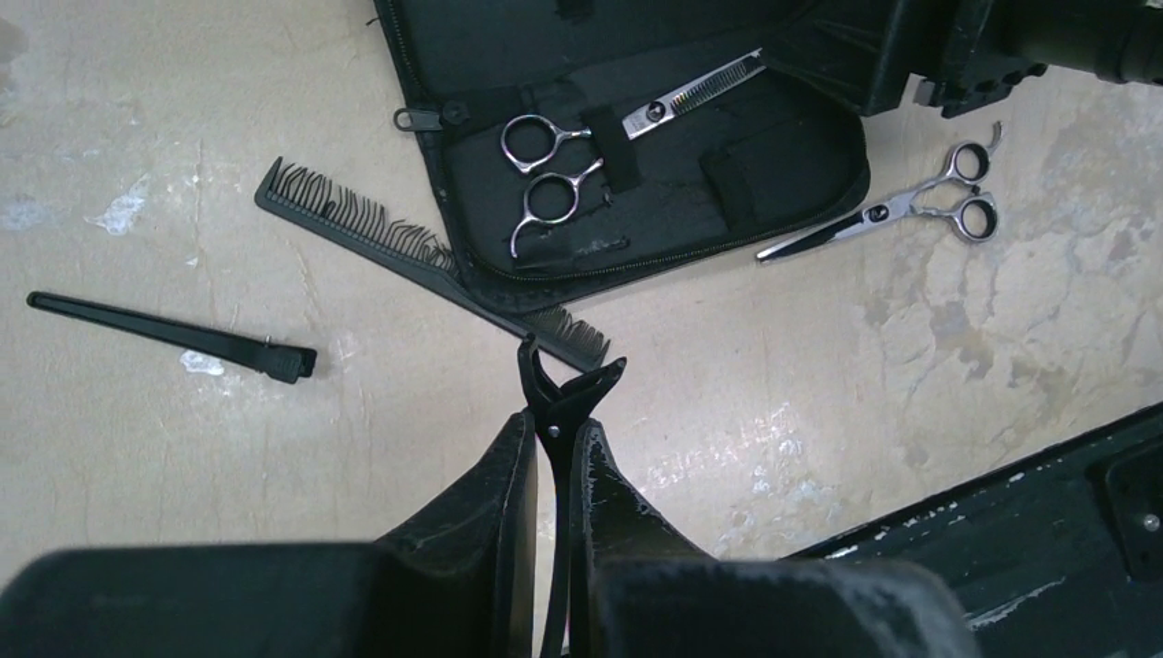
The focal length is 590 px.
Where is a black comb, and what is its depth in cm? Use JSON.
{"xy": [317, 204], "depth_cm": 26.2}
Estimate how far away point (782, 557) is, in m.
0.300
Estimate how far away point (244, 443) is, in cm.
25.5
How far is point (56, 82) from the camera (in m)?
0.245
